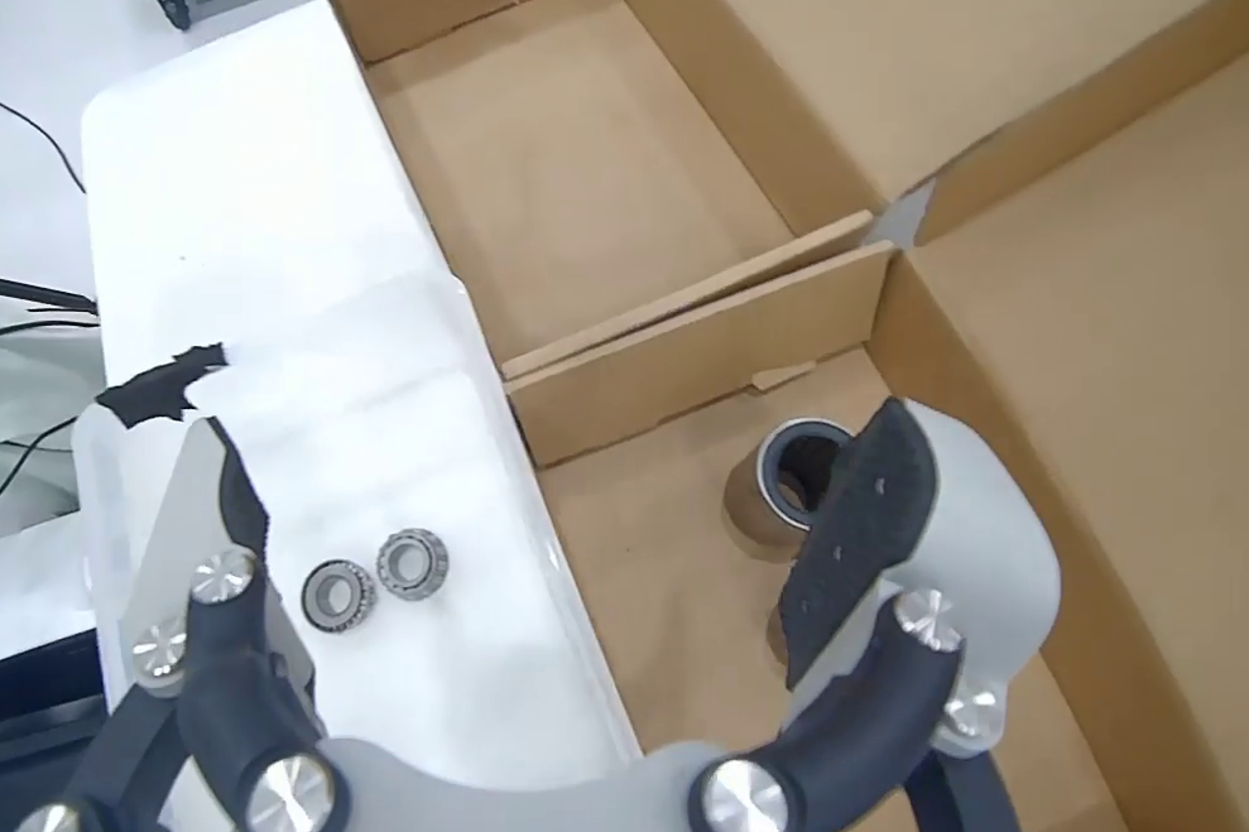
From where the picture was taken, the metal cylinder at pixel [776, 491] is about 255 millimetres away.
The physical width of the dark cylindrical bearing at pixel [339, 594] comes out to 39 millimetres.
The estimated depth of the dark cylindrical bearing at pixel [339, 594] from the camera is 333 millimetres.
